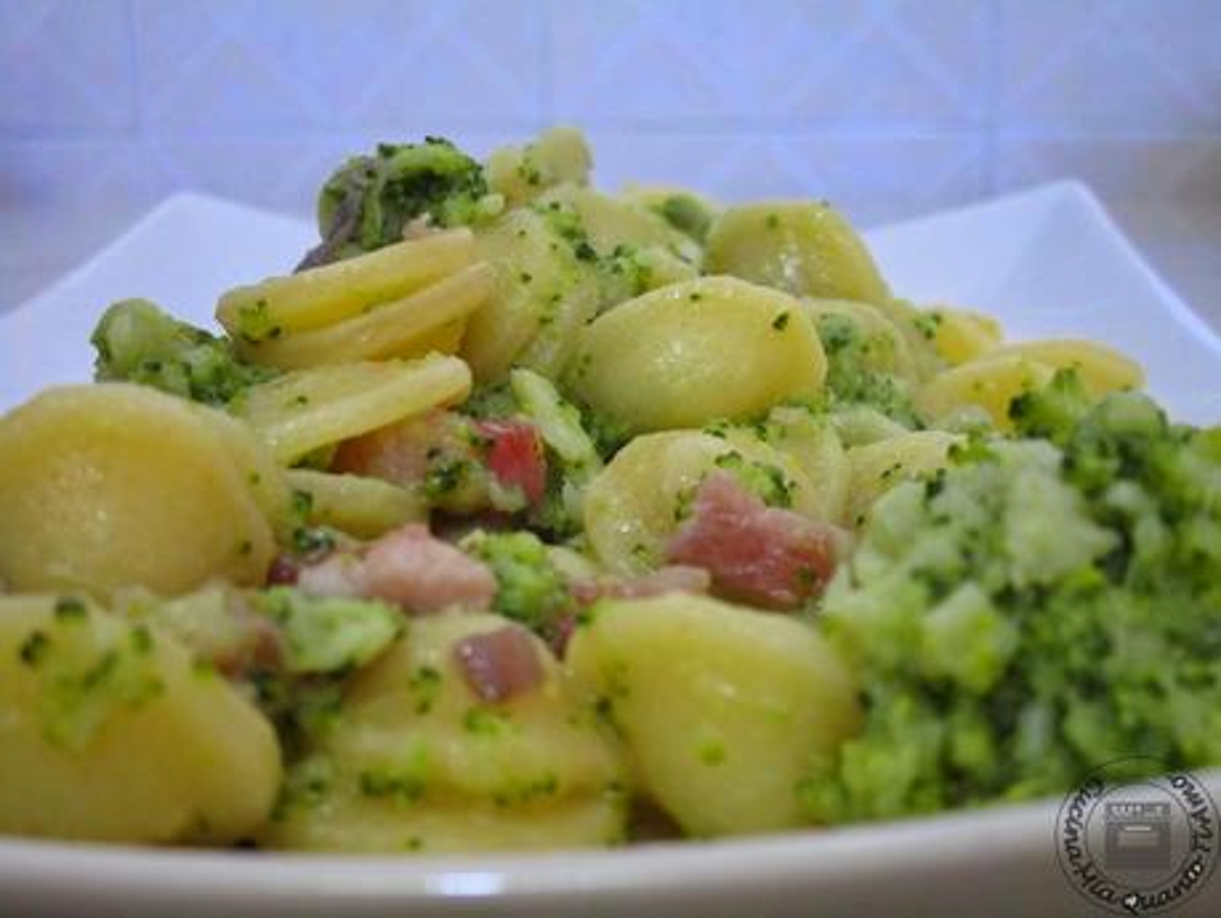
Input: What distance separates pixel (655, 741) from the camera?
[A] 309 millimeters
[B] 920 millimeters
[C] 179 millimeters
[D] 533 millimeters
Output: [C]
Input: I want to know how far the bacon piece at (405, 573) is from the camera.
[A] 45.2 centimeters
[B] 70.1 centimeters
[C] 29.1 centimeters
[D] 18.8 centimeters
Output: [D]
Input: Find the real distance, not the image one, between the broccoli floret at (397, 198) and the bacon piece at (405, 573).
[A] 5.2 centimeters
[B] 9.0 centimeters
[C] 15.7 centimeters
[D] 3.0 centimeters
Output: [A]
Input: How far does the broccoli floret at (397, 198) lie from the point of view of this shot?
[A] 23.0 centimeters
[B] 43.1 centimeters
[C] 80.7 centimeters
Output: [A]
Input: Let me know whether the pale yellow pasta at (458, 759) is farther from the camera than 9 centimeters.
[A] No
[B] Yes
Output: [B]
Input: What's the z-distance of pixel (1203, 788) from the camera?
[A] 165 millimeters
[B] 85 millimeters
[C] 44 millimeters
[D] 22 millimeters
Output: [A]
